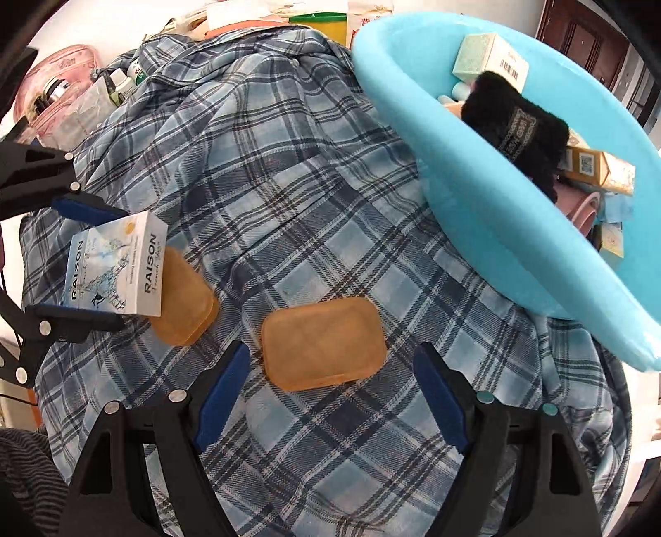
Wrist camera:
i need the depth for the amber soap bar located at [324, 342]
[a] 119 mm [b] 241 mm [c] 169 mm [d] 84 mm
a
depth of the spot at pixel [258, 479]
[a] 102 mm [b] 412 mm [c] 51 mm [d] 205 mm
a
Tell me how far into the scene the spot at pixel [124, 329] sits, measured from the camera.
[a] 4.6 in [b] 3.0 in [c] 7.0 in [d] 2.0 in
a
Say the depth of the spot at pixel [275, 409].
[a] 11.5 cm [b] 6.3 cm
a
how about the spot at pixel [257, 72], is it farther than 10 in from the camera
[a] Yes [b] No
b
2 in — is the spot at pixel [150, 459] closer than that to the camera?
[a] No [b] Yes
a
